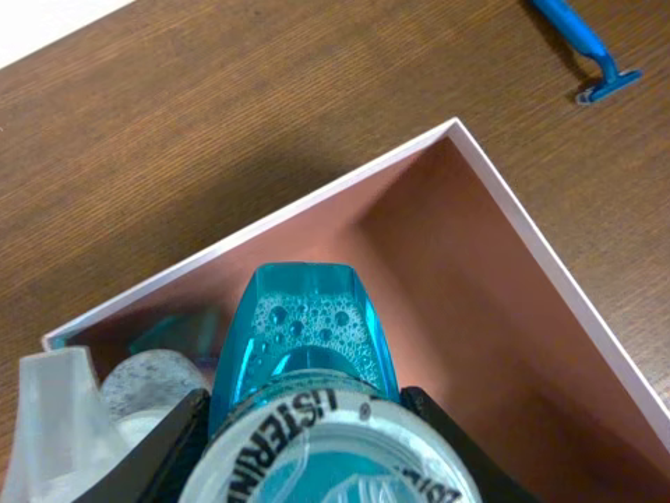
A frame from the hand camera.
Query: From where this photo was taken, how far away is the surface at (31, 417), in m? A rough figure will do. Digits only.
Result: 0.10
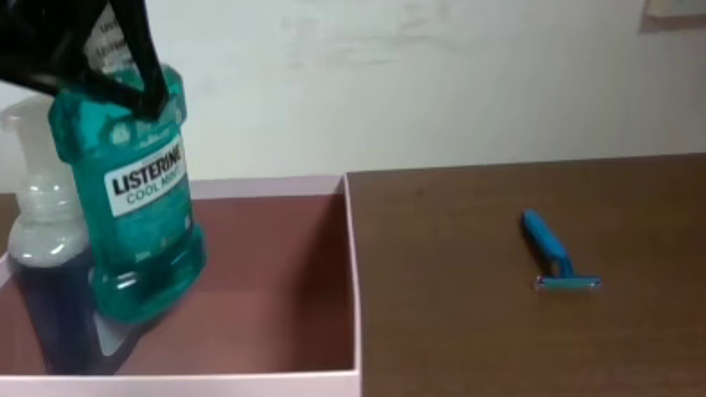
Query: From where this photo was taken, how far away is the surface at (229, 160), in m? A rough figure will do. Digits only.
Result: 0.62
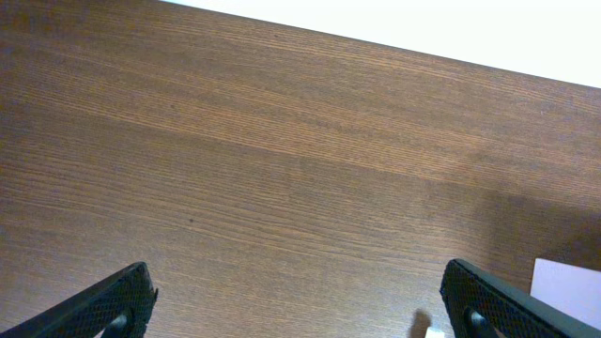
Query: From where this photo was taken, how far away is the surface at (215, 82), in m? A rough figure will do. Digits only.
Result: 0.35
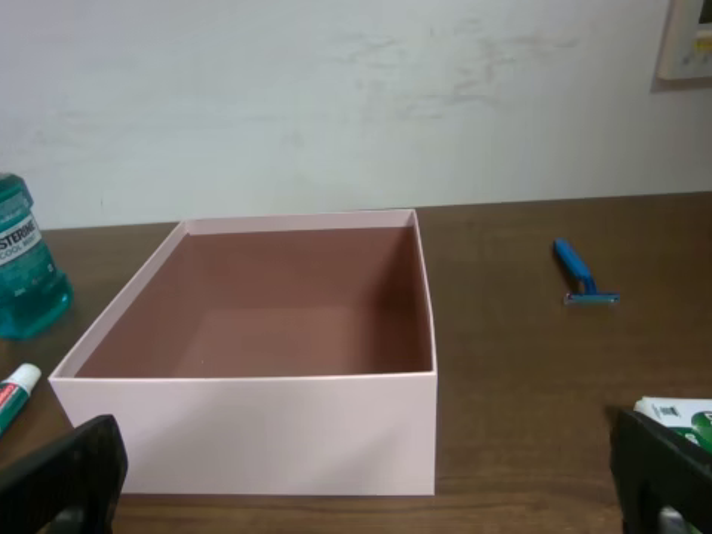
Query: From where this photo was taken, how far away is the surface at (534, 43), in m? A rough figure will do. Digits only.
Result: 0.53
